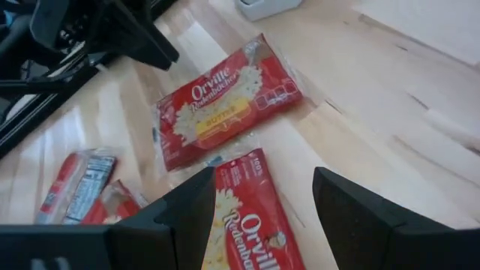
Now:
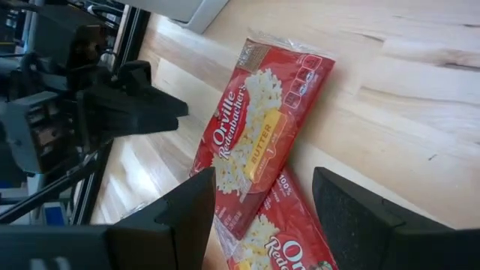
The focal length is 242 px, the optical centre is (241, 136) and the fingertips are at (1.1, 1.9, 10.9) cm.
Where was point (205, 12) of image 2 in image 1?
[270, 4]
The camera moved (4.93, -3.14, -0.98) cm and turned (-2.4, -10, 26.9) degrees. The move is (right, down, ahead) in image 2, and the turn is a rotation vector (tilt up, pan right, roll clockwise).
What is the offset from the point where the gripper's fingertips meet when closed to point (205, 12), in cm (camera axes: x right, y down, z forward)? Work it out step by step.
Same point in image 1: (270, 4)
Lens distortion: small
Without the rotation = (270, 4) rotated by (2.4, 10, -26.9) degrees = (245, -20)
Disparity in x = 245 - 205 = 40 px
Pixels from centre = 245 - 241 = 4 px
Depth = (focal length * move right - pixels from centre * move ahead) / disparity = (242 * 4.93 - 4 * (-0.98)) / 40 = (1193.06 - (-3.92)) / 40 = 1196.98 / 40 = 29.9 cm
Right of the camera ≈ -4.6 cm
Down from the camera ≈ -15.5 cm
Offset = (right, down, depth) - fingertips = (-4.6, -15.5, 29.9) - (1.1, 1.9, 10.9) = (-5.7, -17.4, 19.0) cm
Between the fingers? no
